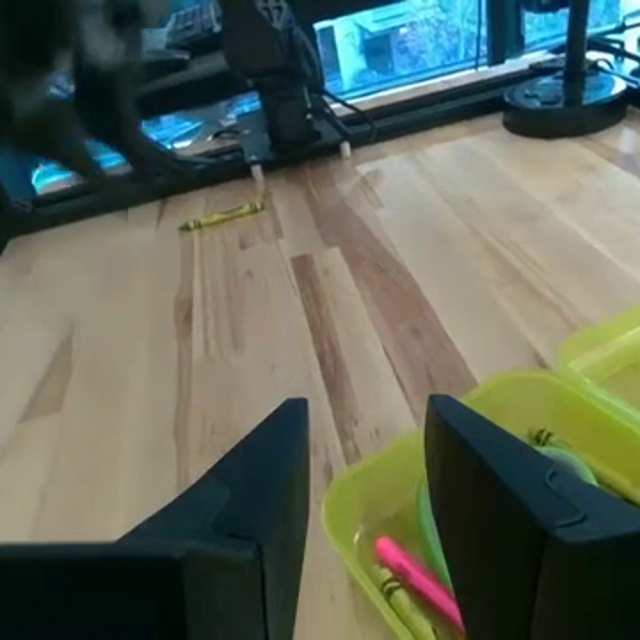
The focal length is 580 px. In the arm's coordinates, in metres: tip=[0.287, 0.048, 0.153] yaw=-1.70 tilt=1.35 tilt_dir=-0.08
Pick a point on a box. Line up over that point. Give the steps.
Box: pixel (584, 443)
Where the gripper would land: below the picture
Gap right in the picture ≈ 0.088 m
Gap up in the picture ≈ 0.116 m
Picture right, in the arm's axes = (cos(yaw), sin(yaw)) = (cos(-1.70), sin(-1.70)) = (-0.129, -0.992)
Picture up, in the arm's axes = (-sin(yaw), cos(yaw)) = (0.992, -0.129)
Move = gap right × picture right + gap up × picture up = 0.088 × (-0.129, -0.992) + 0.116 × (0.992, -0.129) = (0.104, -0.102) m
Target = tip + move = (0.287, 0.048) + (0.104, -0.102) = (0.391, -0.054) m
Length of the move = √(0.104² + (-0.102)²) = 0.146 m
Lined up to begin with (within 0.02 m)? 0.146 ≥ 0.02, so no
